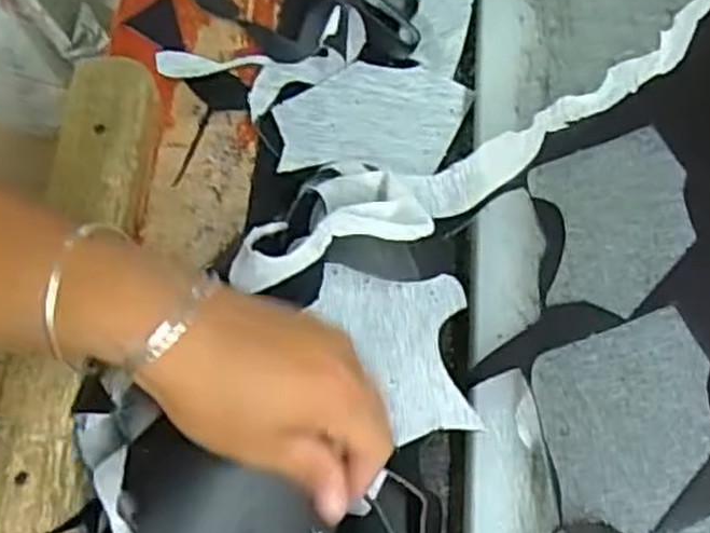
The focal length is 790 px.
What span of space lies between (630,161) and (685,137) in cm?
3.9

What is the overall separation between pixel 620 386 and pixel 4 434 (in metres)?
0.313

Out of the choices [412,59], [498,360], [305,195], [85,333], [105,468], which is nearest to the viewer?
[85,333]

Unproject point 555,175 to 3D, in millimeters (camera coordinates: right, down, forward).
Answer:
(125, -56, 485)

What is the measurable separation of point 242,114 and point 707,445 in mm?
338

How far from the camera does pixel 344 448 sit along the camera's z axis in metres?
0.352

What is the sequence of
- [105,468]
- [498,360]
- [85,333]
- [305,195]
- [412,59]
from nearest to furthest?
[85,333] → [105,468] → [498,360] → [305,195] → [412,59]

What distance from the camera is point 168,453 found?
0.381 m

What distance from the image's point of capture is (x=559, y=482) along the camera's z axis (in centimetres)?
40.3

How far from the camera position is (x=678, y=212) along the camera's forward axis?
1.558 feet

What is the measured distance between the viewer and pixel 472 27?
22.27 inches

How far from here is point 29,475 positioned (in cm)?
37.9

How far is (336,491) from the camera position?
0.356m

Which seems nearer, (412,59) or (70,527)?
(70,527)

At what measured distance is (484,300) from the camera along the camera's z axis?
1.465 feet

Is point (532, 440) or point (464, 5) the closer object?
point (532, 440)

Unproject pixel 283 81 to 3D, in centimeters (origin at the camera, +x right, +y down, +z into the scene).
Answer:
(-4.4, -11.7, 52.3)

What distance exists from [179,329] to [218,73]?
251 mm

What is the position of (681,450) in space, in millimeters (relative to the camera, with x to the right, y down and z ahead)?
(178, 100, 411)

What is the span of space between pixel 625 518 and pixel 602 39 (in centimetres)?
31.8

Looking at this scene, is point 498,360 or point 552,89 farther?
point 552,89

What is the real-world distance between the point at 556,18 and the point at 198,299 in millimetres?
339

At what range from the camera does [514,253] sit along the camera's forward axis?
0.461m
